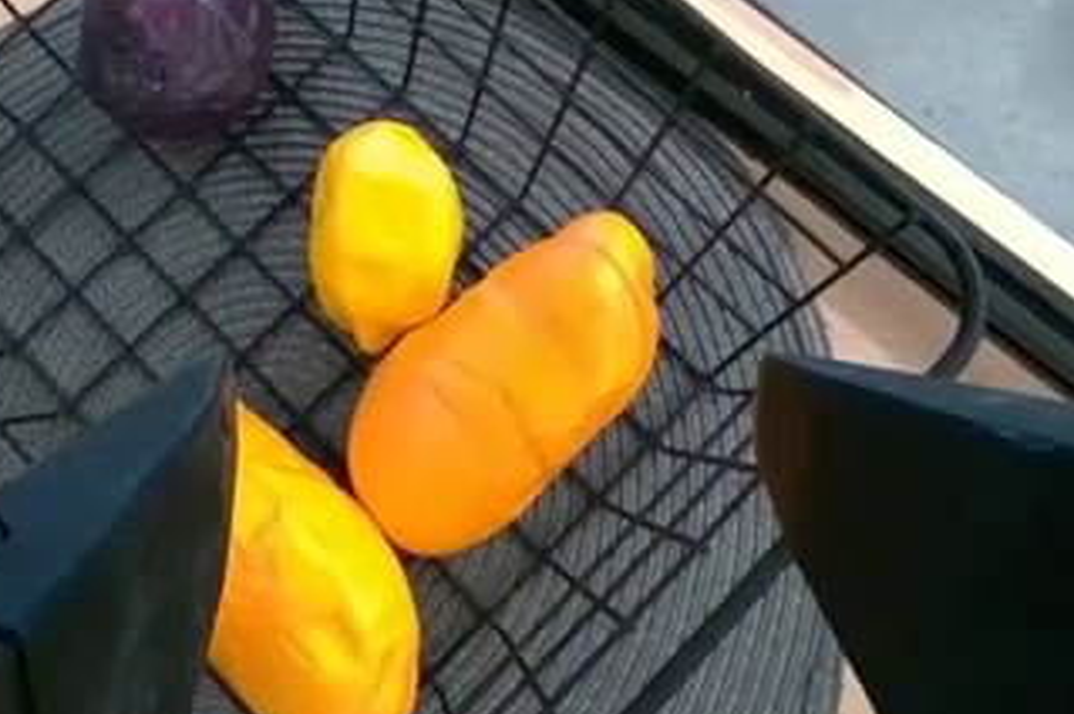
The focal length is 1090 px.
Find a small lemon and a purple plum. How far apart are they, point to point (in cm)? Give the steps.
Small lemon: pixel (385, 230), depth ≈ 32.2 cm
Purple plum: pixel (180, 38), depth ≈ 34.0 cm
Difference in the image plane ≈ 8.8 cm
Depth difference = 34.0 − 32.2 = 1.8 cm
Total distance = √(difference in the image plane² + depth difference²) = √(8.8² + 1.8²) = 9.0 cm
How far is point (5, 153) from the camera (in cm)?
38.6
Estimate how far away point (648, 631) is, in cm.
33.6
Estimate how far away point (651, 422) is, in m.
0.354
